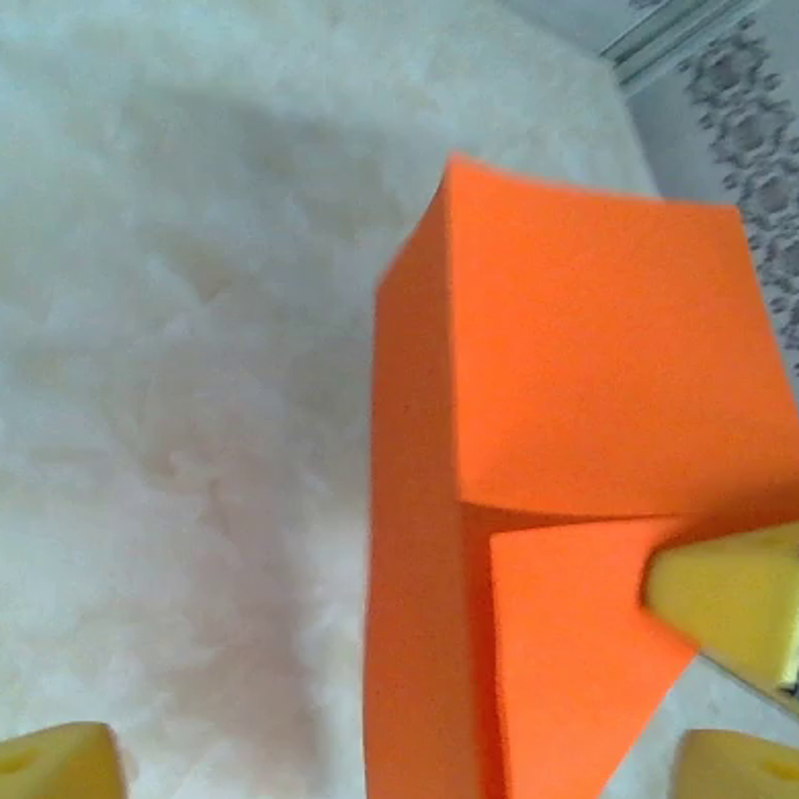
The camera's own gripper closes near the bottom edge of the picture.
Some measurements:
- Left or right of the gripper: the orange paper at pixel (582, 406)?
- I'm going with right.
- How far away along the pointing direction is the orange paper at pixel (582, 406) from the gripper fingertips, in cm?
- 12.2 cm from the fingertips.
